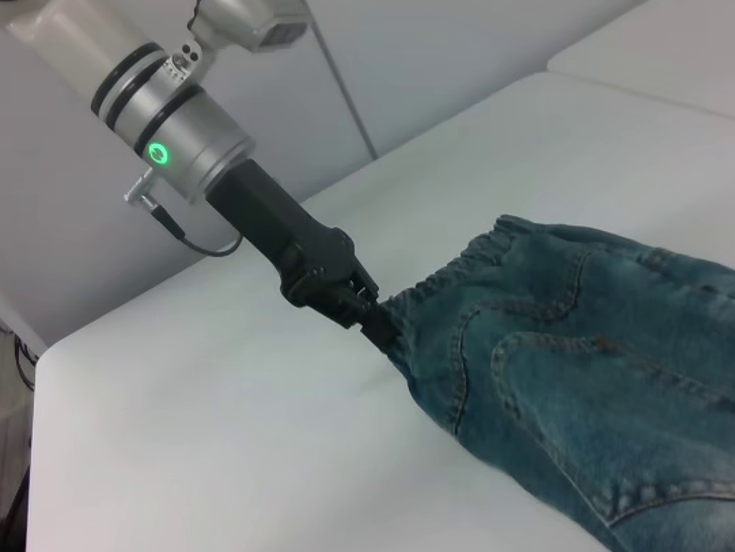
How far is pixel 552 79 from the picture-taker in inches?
32.96

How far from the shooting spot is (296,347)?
2.029 ft

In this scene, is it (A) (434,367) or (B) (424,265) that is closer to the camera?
(A) (434,367)

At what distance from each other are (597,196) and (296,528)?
12.87 inches

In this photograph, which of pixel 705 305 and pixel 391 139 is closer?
pixel 705 305

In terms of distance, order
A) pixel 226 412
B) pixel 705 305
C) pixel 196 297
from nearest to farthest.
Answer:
1. pixel 705 305
2. pixel 226 412
3. pixel 196 297

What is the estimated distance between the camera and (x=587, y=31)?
0.895 metres

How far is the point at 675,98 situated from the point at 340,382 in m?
0.375

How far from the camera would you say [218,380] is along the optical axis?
629mm

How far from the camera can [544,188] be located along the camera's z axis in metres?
0.655

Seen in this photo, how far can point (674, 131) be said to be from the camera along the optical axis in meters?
0.640

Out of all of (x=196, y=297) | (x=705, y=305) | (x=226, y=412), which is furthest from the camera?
(x=196, y=297)

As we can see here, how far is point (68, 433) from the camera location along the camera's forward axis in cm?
66.3

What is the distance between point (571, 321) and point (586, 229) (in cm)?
8.4

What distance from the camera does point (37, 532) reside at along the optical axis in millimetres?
565

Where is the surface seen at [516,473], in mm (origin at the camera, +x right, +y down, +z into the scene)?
(75, 100, 414)

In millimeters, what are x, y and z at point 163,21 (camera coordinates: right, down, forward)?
(-182, -228, 745)

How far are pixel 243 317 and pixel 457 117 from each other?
0.334m

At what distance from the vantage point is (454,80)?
2.854ft

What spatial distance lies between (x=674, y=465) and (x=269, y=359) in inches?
13.08

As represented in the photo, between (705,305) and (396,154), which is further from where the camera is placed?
(396,154)

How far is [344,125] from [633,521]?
0.581m

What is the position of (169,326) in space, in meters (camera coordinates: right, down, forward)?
(-0.180, 0.046, 0.748)
